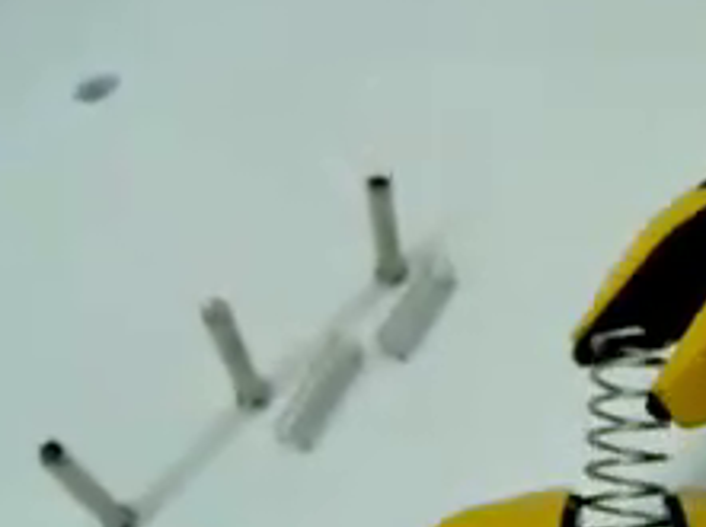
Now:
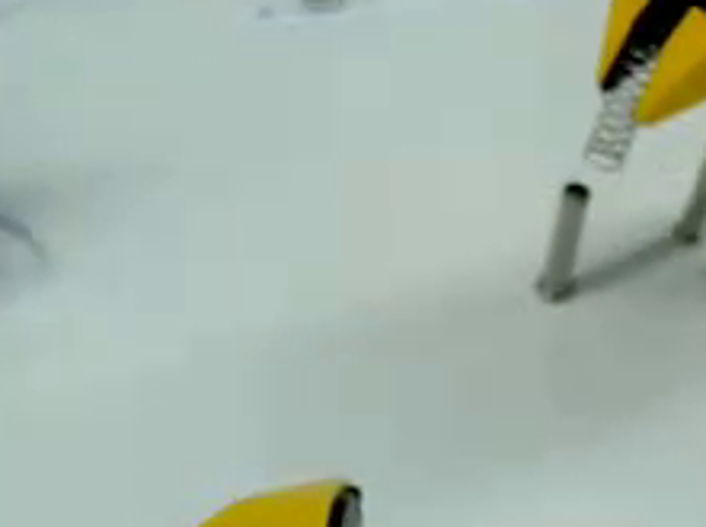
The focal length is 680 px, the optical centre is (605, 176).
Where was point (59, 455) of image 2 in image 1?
out of view
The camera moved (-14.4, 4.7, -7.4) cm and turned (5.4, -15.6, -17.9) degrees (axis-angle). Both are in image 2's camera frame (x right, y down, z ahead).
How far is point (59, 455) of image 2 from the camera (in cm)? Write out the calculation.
Same point in image 1: out of view, so can't triangulate
Depth by eye ≈ 17.0 cm
